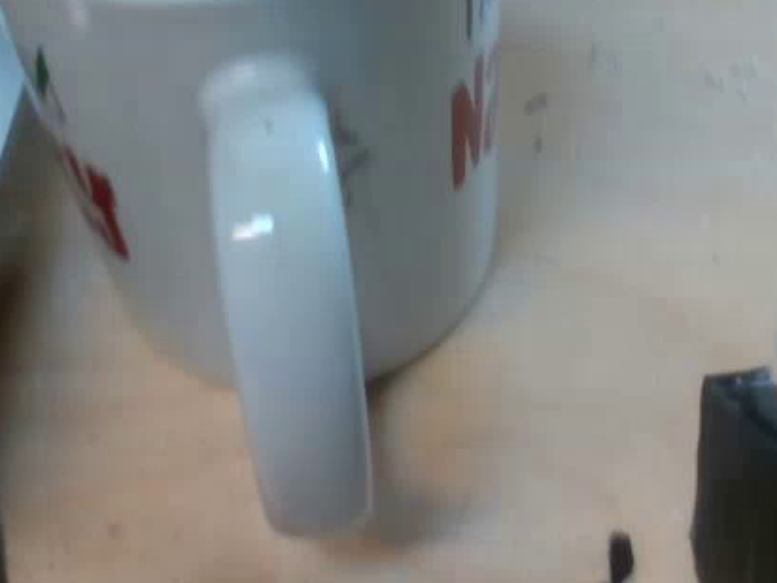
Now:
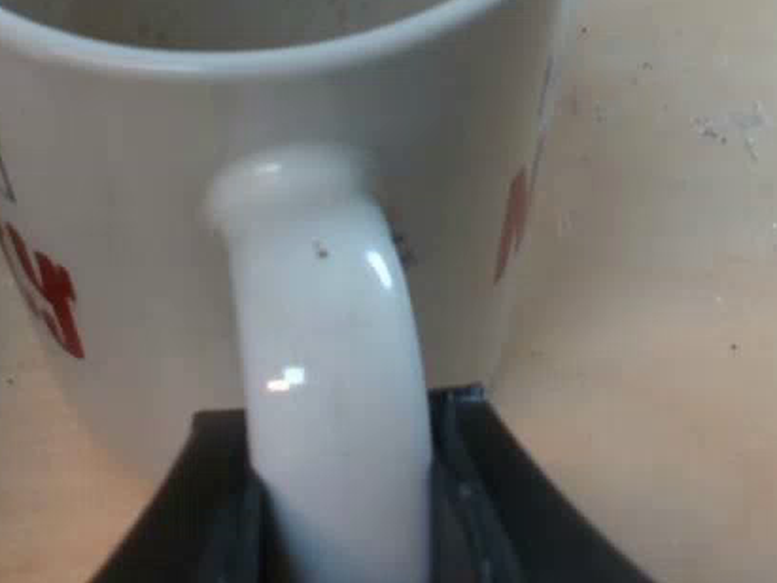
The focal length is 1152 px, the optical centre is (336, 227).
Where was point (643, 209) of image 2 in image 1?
[648, 142]
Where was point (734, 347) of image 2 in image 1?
[716, 257]
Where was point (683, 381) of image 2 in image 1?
[670, 283]
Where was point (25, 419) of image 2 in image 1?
[116, 293]
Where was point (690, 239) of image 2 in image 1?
[687, 168]
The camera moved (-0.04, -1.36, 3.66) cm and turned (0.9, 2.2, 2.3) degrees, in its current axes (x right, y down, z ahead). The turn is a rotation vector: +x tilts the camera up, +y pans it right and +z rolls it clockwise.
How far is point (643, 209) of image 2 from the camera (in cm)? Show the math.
Same point in image 1: (648, 142)
Lens distortion: small
With the camera's turn undone = (648, 142) rotated by (-0.9, -2.2, -2.3) degrees = (597, 149)
Disparity in y = 149 - 209 = -60 px
Pixels from centre = 149 - 227 = -78 px
Depth = (focal length * move down - pixels from centre * move ahead) / disparity = (1152 * (-1.36) - (-78) * 3.66) / (-60) = (-1566.72 - (-285.48)) / (-60) = -1281.24 / (-60) = 21.4 cm
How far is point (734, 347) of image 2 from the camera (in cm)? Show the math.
Same point in image 1: (716, 257)
Lens distortion: small
With the camera's turn undone = (716, 257) rotated by (-0.9, -2.2, -2.3) degrees = (669, 260)
Disparity in y = 260 - 347 = -87 px
Pixels from centre = 260 - 227 = 33 px
Depth = (focal length * move down - pixels from centre * move ahead) / disparity = (1152 * (-1.36) - 33 * 3.66) / (-87) = (-1566.72 - 120.78) / (-87) = -1687.5 / (-87) = 19.4 cm
